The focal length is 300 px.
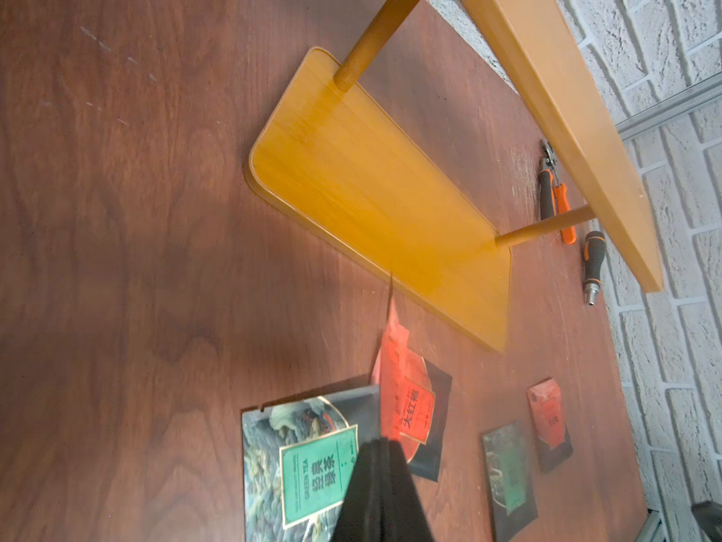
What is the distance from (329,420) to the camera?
0.190 m

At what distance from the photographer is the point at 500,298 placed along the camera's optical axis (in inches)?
13.04

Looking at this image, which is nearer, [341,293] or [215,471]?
[215,471]

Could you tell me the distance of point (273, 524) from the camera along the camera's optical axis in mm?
162

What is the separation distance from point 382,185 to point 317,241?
78 mm

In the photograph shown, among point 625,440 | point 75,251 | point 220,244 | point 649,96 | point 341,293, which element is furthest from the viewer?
point 649,96

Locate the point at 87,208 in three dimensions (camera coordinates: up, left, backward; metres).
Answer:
(0.027, 0.126, -0.150)

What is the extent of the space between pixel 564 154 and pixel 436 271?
0.138 meters

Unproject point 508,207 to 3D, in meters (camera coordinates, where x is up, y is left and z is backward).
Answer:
(0.083, -0.209, -0.415)

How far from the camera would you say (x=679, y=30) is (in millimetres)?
458

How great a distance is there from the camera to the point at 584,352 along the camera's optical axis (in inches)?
18.66

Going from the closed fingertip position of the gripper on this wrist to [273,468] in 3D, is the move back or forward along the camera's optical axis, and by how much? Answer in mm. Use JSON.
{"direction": "forward", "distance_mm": 74}

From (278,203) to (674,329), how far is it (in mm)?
770

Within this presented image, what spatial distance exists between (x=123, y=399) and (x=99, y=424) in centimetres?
1.1

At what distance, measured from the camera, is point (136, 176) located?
0.539 feet

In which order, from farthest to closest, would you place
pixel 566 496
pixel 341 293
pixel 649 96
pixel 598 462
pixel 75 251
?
pixel 649 96, pixel 598 462, pixel 566 496, pixel 341 293, pixel 75 251

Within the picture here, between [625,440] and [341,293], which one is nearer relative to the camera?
[341,293]

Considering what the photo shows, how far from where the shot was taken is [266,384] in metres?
0.178

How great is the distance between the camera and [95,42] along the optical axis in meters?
0.167

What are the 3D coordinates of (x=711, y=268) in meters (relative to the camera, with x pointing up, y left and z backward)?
(0.006, -0.654, -0.518)

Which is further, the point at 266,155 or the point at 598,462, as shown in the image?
the point at 598,462

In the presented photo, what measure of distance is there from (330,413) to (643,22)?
0.684 m

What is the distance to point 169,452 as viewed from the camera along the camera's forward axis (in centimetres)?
14.7

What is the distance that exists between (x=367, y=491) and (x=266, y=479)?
4.86 inches

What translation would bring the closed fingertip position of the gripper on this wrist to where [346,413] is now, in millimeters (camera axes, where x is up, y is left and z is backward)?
(-34, 16, -103)

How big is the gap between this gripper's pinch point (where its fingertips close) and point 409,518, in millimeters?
34

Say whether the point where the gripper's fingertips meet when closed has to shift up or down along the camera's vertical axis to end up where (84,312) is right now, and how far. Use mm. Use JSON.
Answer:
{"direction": "up", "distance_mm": 36}
